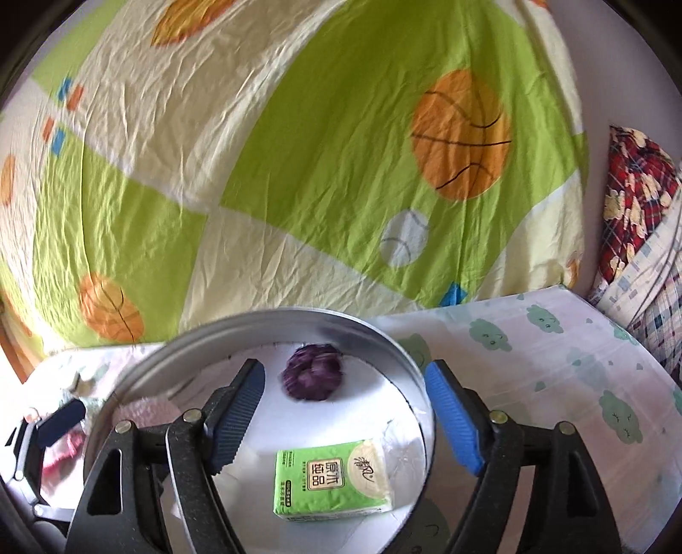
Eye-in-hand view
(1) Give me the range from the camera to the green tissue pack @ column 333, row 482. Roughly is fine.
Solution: Roughly 5 in from the viewpoint.
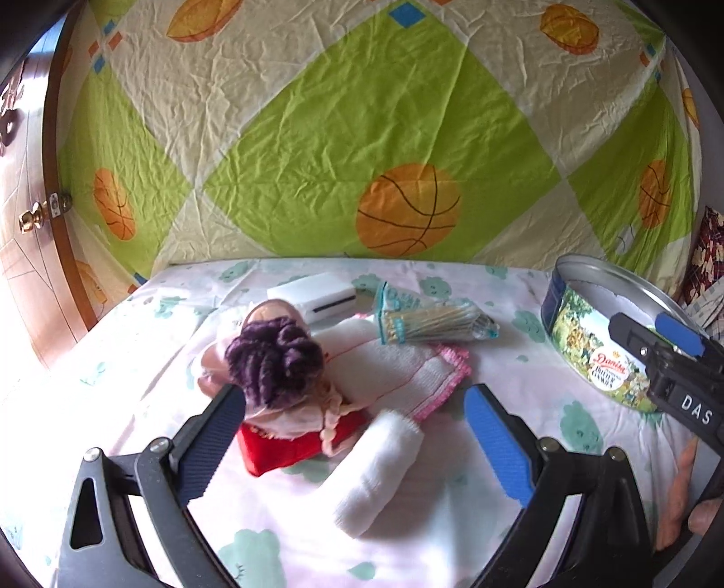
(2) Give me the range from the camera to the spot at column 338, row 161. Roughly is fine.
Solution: Roughly 13 in from the viewpoint.
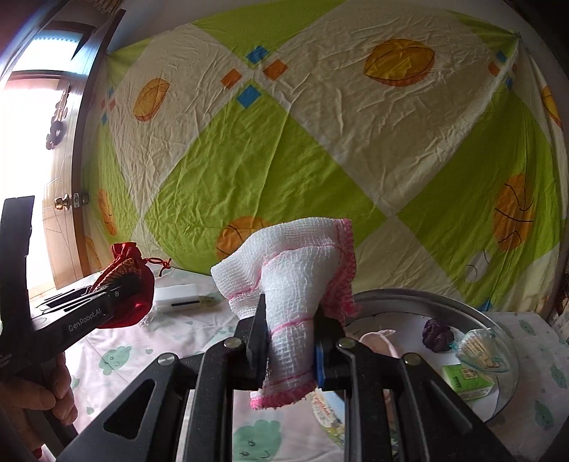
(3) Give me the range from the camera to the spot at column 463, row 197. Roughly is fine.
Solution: Roughly 12 in from the viewpoint.
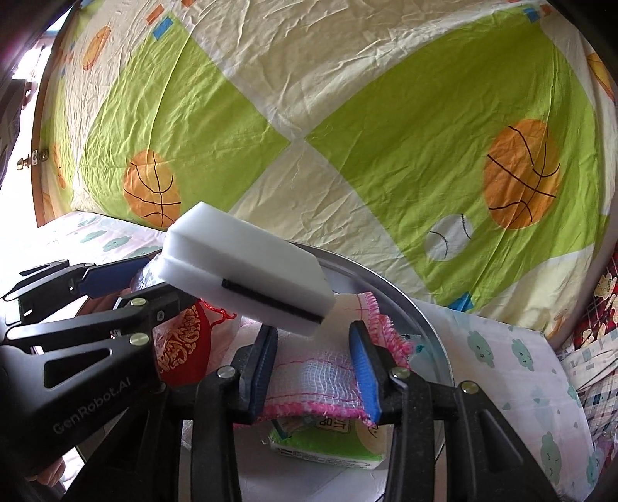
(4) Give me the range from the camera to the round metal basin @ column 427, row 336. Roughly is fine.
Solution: Roughly 6 in from the viewpoint.
